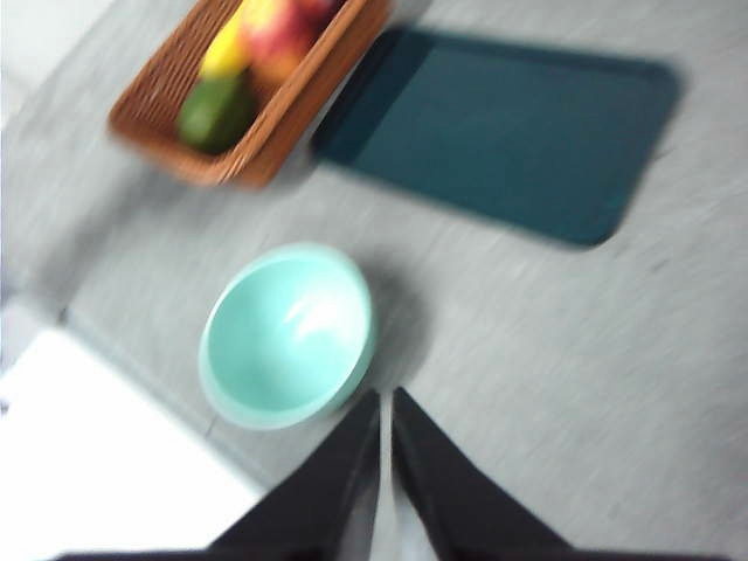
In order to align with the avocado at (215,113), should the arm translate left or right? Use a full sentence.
To line up with the avocado at (215,113), the gripper must shift left.
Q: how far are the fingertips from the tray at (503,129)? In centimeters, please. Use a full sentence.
The gap from the gripper tips to the tray at (503,129) is around 33.5 cm.
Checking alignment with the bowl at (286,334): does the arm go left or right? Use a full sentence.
Relative to the gripper, the bowl at (286,334) is on the left.
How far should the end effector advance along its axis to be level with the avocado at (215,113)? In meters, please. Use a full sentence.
Measured along the approach axis, the fingertips are short of the avocado at (215,113) by 0.395 m.
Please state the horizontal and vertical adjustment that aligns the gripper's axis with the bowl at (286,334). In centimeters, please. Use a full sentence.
In gripper coordinates, pointing the fingers straight at the bowl at (286,334) calls for a shift of 7.4 cm to the left and 11.3 cm down.
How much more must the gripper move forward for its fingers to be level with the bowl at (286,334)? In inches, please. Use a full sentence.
The forward distance from the fingertips along the tool axis to the bowl at (286,334) is 10.0 in.
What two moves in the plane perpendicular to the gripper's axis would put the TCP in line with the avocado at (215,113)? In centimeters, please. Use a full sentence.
In the gripper's own frame, pointing the fingers straight at the avocado at (215,113) calls for a shift of 15.1 cm to the left and 3.8 cm up.
